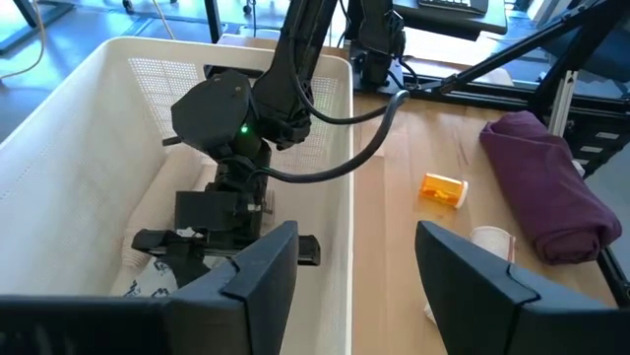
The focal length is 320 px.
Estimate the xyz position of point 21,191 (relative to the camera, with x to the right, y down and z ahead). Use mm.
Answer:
(-280, 11, 297)

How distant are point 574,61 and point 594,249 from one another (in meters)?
0.40

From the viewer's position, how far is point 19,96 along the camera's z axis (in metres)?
2.05

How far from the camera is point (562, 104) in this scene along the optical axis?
0.65m

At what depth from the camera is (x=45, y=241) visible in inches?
12.76

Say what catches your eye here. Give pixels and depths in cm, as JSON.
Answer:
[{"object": "patterned packet", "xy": [149, 281], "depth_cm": 38.3}]

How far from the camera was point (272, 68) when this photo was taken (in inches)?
12.39

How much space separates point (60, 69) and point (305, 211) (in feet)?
8.75

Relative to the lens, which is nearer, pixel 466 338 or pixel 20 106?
pixel 466 338

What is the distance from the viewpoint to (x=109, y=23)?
271.5 cm

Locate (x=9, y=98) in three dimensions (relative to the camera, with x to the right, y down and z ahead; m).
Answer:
(-1.981, -0.527, 2.028)

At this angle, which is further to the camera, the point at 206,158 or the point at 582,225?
the point at 206,158

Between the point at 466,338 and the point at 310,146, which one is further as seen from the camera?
the point at 310,146

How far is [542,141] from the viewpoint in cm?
53.4

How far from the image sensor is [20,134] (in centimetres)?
29.5

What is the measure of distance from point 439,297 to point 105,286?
1.457 feet

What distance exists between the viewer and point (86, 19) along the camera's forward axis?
272.9cm

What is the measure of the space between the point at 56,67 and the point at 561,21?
2929 millimetres
